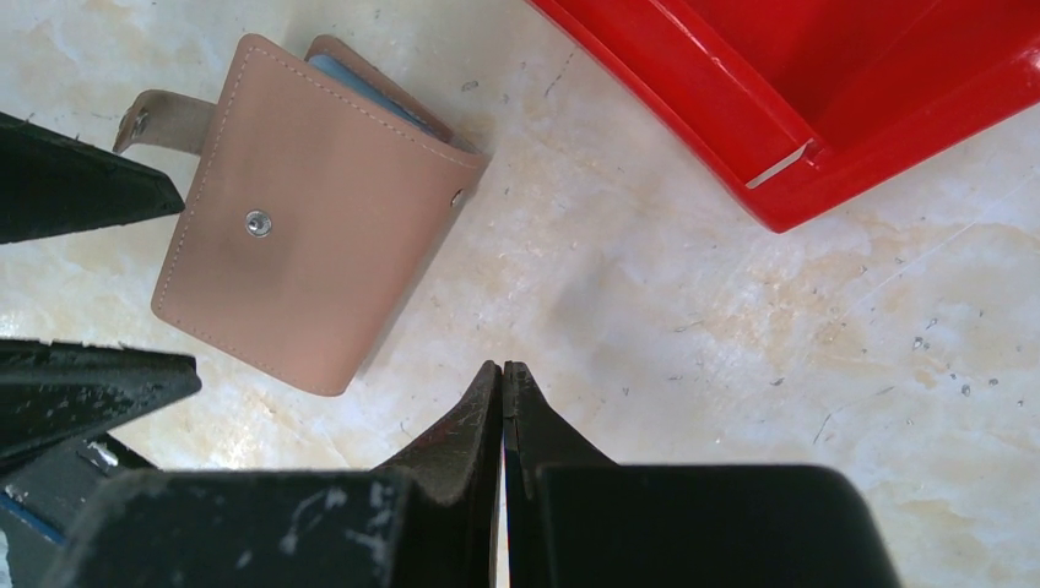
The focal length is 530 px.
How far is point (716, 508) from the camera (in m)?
0.03
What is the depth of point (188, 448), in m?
0.24
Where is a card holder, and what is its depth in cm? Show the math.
Position in the image: (330, 183)
Edges: (132, 106), (411, 280)
Apparent size = sqrt((411 - 132)**2 + (280 - 106)**2) = 329 px
True size ~ 10.3 cm
Depth = focal length * true size / apparent size = 530 * 10.3 / 329 = 16.6 cm
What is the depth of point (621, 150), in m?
0.17
